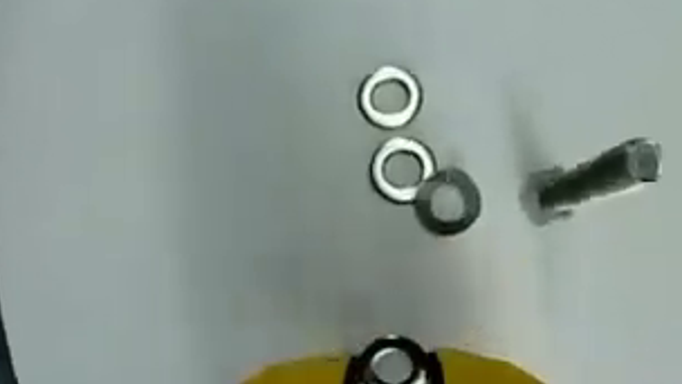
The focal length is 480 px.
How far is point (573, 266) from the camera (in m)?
0.13
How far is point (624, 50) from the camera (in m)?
0.14
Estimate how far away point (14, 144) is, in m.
0.15
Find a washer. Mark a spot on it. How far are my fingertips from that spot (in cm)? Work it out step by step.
Where the fingertips would meet: at (414, 337), depth ~ 12.8 cm
Washer: at (400, 147), depth ~ 13.9 cm
Ahead = object depth - fingertip depth = 13.9 - 12.8 = 1.1 cm
Right of the fingertips ~ -0.4 cm
Down from the fingertips ~ -5.4 cm
Straight-line distance = sqrt(ahead**2 + right**2 + down**2) = sqrt(1.1**2 + (-0.4)**2 + (-5.4)**2) = 5.5 cm
